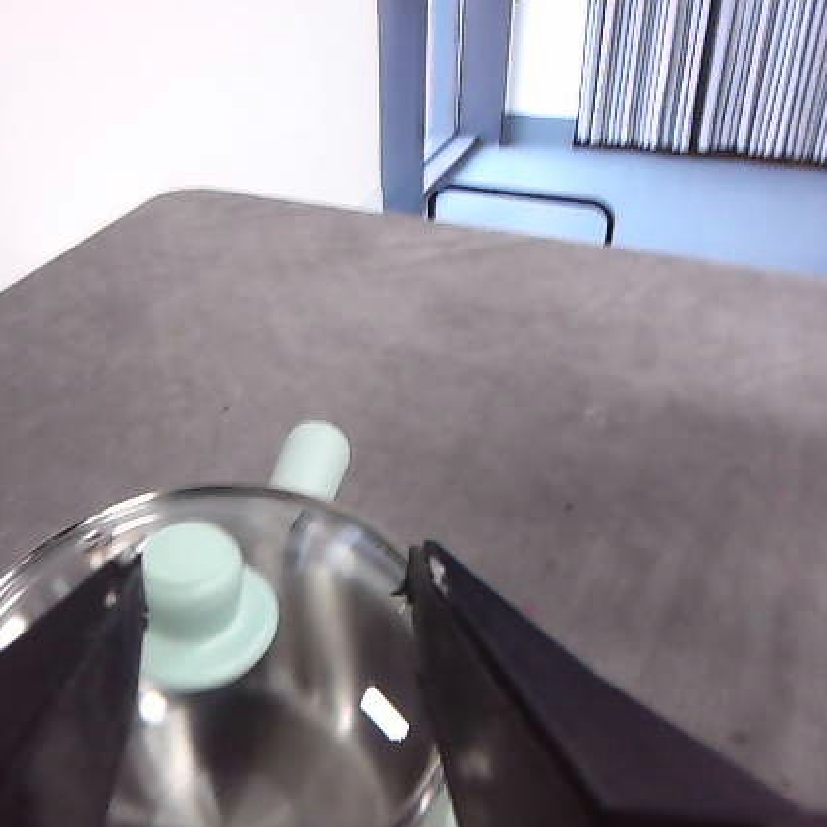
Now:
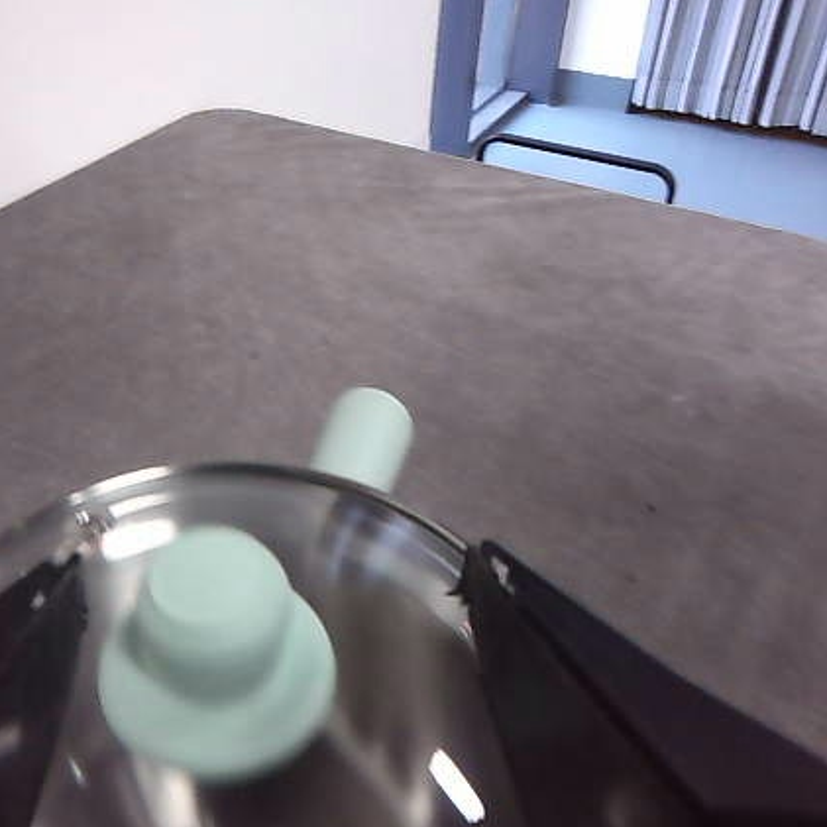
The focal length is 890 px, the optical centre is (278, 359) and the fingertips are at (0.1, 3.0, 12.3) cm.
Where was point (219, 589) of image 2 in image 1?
[190, 559]
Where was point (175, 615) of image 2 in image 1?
[159, 578]
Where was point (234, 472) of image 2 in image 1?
[206, 492]
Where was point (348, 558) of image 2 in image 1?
[301, 553]
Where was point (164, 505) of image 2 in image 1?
[153, 522]
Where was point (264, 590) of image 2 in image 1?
[223, 559]
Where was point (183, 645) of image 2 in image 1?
[165, 598]
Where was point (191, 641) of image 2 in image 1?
[171, 595]
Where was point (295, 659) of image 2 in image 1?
[249, 607]
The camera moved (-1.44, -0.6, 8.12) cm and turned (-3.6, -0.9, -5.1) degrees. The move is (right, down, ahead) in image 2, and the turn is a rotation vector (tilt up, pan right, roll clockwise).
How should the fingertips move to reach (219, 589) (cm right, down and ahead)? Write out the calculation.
Same point in image 1: (190, 559)
Lens distortion: small
Without the rotation = (190, 559) rotated by (3.6, 0.9, 5.1) degrees = (190, 493)
Shift in y = 493 − 589 = -96 px
Pixels from centre = 493 − 359 = 134 px
Depth = (focal length × move down − pixels from centre × move ahead) ÷ shift = (890 × (-0.6) − 134 × 8.12) ÷ (-96) = (-534 − 1088.08) ÷ (-96) = -1622.08 ÷ (-96) = 16.9 cm
Right of the camera = (x − centre x) × depth ÷ focal length = (219 − 278) × 16.9 ÷ 890 = -1.1 cm
Down from the camera = (y − centre y) × depth ÷ focal length = (589 − 359) × 16.9 ÷ 890 = 4.4 cm
From the fingertips = (right, down, depth) − fingertips = (-1.1, 4.4, 16.9) − (0.1, 3.0, 12.3) = (-1.2, 1.4, 4.6) cm
Between the fingers? no
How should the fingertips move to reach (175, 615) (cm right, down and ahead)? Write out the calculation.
Same point in image 1: (159, 578)
Lens distortion: small
Without the rotation = (159, 578) rotated by (3.6, 0.9, 5.1) degrees = (158, 509)
Shift in y = 509 − 615 = -106 px
Pixels from centre = 509 − 359 = 150 px
Depth = (focal length × move down − pixels from centre × move ahead) ÷ shift = (890 × (-0.6) − 150 × 8.12) ÷ (-106) = (-534 − 1218) ÷ (-106) = -1752 ÷ (-106) = 16.5 cm
Right of the camera = (x − centre x) × depth ÷ focal length = (175 − 278) × 16.5 ÷ 890 = -1.9 cm
Down from the camera = (y − centre y) × depth ÷ focal length = (615 − 359) × 16.5 ÷ 890 = 4.7 cm
From the fingertips = (right, down, depth) − fingertips = (-1.9, 4.7, 16.5) − (0.1, 3.0, 12.3) = (-2.0, 1.7, 4.2) cm
Between the fingers? no
